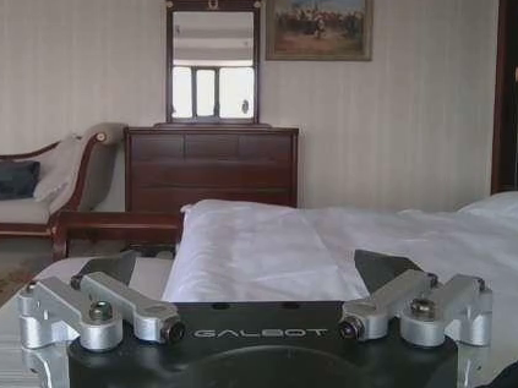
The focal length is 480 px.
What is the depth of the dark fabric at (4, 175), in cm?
325.9
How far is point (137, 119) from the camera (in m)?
3.668
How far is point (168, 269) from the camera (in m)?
1.539
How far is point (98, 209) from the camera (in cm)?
354.7
